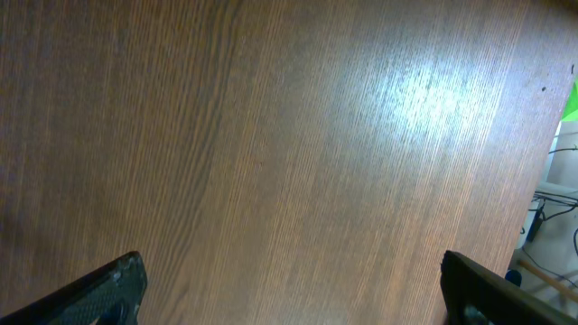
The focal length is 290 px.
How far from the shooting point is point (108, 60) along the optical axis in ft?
0.79

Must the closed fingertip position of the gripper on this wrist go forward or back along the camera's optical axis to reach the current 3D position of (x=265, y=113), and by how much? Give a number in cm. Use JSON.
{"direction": "forward", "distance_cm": 17.9}

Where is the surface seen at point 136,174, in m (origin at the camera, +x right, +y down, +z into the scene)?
(-0.133, 0.012, 0.260)

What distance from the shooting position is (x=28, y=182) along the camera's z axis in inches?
9.62

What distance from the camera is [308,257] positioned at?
30.7 cm

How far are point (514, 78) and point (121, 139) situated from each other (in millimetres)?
407

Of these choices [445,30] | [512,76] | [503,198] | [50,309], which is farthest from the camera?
[503,198]

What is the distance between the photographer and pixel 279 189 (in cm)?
28.9

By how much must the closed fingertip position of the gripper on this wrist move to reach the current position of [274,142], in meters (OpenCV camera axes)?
(-0.012, -0.053, 0.185)

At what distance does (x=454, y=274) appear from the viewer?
8.7cm

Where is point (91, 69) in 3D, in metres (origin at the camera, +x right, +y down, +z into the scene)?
(-0.161, -0.076, 0.240)

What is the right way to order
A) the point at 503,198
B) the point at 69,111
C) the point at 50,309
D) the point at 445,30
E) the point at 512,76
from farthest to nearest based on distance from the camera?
the point at 503,198, the point at 512,76, the point at 445,30, the point at 69,111, the point at 50,309

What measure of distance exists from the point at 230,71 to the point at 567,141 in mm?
1626

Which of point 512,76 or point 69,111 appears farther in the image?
point 512,76

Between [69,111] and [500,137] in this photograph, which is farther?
[500,137]

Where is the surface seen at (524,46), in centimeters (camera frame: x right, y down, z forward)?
(25.9, -12.5, 31.6)

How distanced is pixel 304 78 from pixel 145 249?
0.719 ft

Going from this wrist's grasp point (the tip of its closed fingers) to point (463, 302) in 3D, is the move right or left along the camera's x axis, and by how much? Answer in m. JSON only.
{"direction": "right", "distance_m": 0.051}

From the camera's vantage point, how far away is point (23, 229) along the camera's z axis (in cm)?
24.9

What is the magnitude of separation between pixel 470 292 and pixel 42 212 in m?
0.31

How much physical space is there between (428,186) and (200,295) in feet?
0.87

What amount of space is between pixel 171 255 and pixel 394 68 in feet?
0.93

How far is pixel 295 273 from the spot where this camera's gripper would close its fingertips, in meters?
0.23

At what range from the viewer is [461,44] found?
0.30 meters

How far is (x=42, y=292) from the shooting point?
0.26m

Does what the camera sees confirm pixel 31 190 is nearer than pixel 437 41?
Yes

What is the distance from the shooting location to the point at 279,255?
0.985 feet
